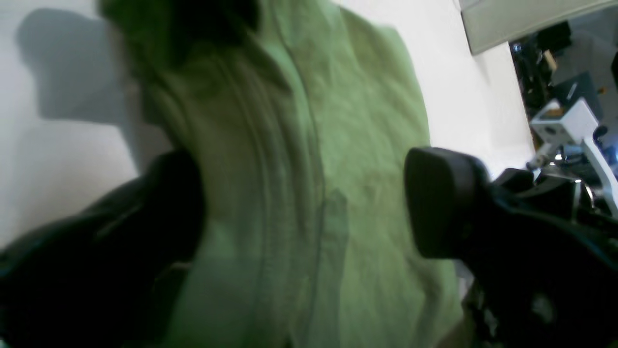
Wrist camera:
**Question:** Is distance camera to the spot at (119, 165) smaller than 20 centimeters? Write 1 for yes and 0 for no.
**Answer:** 1

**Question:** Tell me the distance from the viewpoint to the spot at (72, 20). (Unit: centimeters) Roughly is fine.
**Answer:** It's roughly 8 centimeters from the lens.

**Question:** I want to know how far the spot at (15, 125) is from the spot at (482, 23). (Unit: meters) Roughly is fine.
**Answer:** About 0.39 meters apart.

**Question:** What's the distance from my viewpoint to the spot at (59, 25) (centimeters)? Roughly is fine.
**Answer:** The depth is 7 centimeters.

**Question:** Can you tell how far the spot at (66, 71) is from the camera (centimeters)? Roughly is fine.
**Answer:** It's roughly 7 centimeters from the lens.

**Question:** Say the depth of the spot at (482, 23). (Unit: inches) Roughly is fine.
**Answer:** About 12 inches from the camera.

